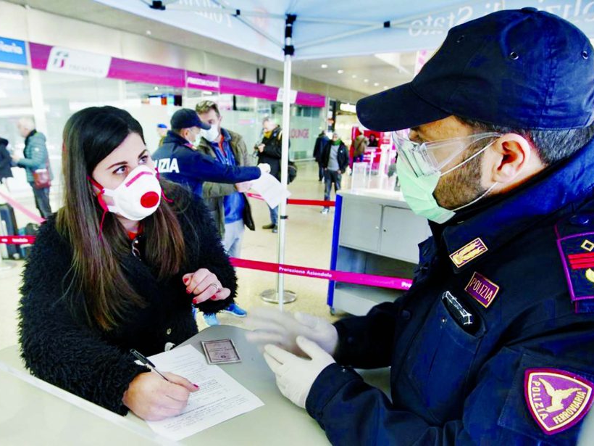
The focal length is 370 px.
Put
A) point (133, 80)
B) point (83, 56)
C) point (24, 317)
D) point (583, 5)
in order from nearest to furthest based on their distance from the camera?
point (24, 317), point (583, 5), point (83, 56), point (133, 80)

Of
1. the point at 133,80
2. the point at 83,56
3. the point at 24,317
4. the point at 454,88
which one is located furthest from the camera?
the point at 133,80

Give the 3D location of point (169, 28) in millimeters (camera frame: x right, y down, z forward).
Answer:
(-2616, -3991, 7646)

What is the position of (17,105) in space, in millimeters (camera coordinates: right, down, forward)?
(-4728, -1987, 6405)

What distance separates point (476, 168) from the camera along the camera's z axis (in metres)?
0.78

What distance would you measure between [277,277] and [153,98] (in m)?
7.61

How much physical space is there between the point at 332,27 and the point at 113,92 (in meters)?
6.80

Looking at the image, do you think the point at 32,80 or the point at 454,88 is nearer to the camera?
the point at 454,88

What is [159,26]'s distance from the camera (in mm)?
7488

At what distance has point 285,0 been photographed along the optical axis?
8.72ft

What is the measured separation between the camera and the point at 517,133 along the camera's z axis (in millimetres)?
700

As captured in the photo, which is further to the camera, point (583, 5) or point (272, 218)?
point (272, 218)

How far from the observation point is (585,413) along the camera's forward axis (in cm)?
51

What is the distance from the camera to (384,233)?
2.97 m

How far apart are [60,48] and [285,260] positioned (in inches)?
210

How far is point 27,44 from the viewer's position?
19.8 ft

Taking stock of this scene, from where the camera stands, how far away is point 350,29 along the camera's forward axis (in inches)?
104

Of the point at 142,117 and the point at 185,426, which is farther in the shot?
the point at 142,117

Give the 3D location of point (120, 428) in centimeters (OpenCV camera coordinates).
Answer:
(-21, 25, 46)

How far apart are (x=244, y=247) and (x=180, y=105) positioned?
627 centimetres

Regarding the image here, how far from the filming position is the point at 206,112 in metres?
3.05

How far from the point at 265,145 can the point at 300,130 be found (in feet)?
35.9

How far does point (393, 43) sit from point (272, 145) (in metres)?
3.53
